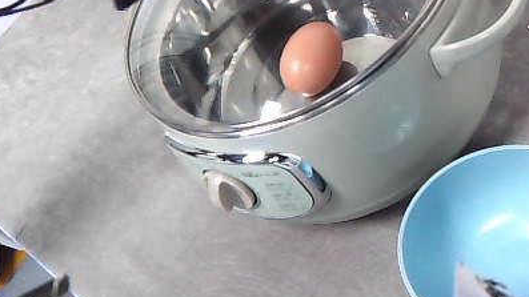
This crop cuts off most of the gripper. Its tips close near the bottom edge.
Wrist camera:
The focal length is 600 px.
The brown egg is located 31.1 centimeters from the end effector's fingertips.
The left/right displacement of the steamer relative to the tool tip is 5.5 centimeters right.
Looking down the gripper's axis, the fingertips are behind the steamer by 21.0 centimeters.
